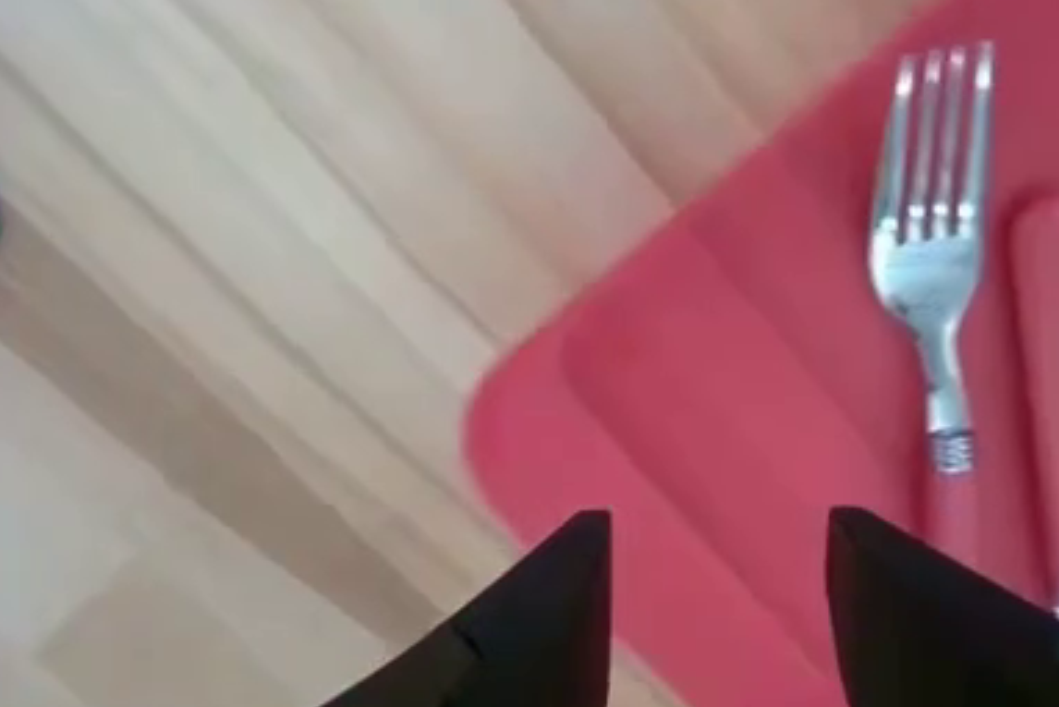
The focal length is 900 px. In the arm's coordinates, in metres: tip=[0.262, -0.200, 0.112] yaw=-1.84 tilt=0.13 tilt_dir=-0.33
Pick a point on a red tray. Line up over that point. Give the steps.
Red tray: at (680, 442)
Where the gripper would land: (688, 356)
Error right in the image ~ -0.002 m
Error up in the image ~ -0.021 m
Image right, in the arm's axes = (cos(yaw), sin(yaw)) = (cos(-1.84), sin(-1.84)) = (-0.266, -0.964)
Image up, in the arm's axes = (-sin(yaw), cos(yaw)) = (0.964, -0.266)
Move = error right * image right + error up * image up = -0.002 * (-0.266, -0.964) + (-0.021) * (0.964, -0.266) = (-0.020, 0.008) m
New position = tip + move = (0.262, -0.200) + (-0.020, 0.008) = (0.242, -0.192) m
Length of the move = sqrt((-0.020)**2 + 0.008**2) = 0.022 m
Lined up before the move (within 0.02 m)? 0.022 >= 0.02, so no
